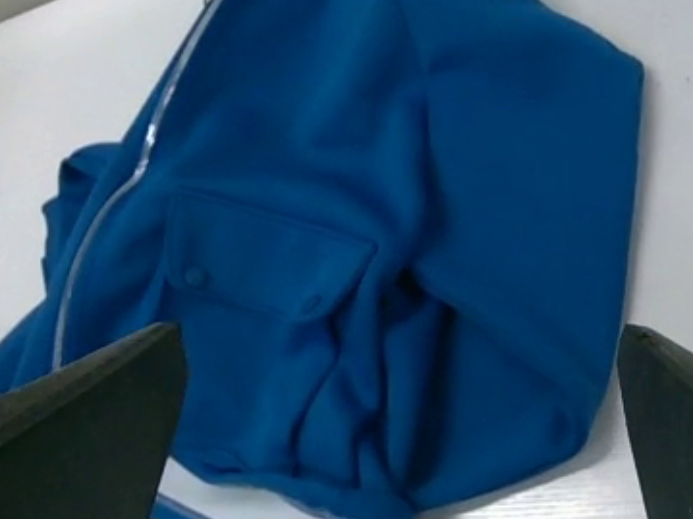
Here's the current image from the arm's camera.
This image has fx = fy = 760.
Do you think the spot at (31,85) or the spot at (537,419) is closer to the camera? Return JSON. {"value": "spot at (537,419)"}
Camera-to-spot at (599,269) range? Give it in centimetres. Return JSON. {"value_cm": 45.7}
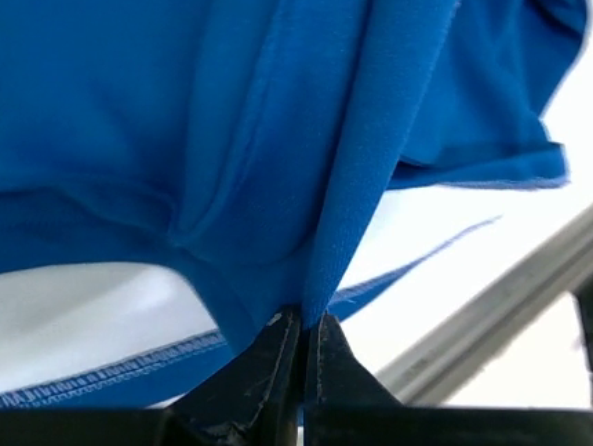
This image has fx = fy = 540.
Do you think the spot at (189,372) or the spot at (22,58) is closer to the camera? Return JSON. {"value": "spot at (22,58)"}
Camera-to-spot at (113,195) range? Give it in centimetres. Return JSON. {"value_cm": 18.4}
